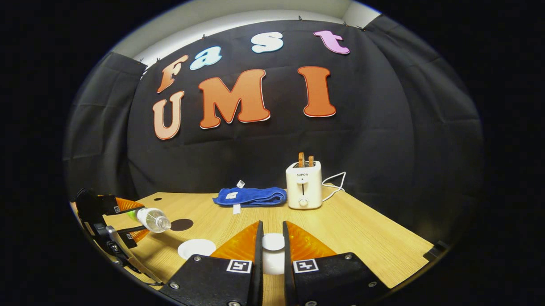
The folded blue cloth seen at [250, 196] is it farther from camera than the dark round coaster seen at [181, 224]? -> yes
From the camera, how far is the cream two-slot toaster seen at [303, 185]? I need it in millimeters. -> 430 mm
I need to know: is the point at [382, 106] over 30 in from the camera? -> no
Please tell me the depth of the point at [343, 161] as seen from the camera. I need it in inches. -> 24.1 in
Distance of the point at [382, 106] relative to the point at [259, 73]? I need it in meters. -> 0.622 m
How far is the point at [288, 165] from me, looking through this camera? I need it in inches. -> 25.9 in
